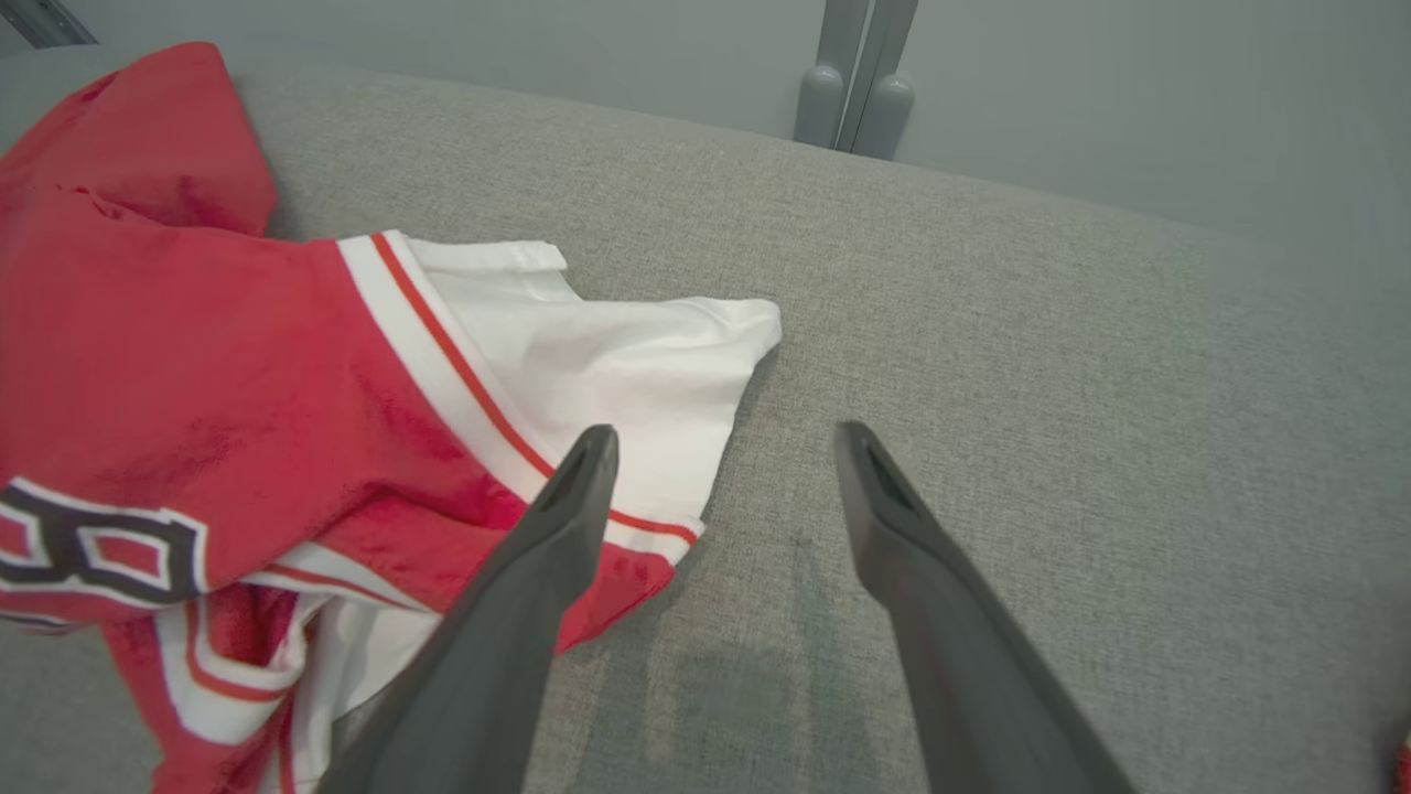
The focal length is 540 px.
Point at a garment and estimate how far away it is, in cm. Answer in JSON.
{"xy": [295, 409], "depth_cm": 12.7}
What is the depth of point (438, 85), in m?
0.30
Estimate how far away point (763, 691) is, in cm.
16.1
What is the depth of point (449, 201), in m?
0.25
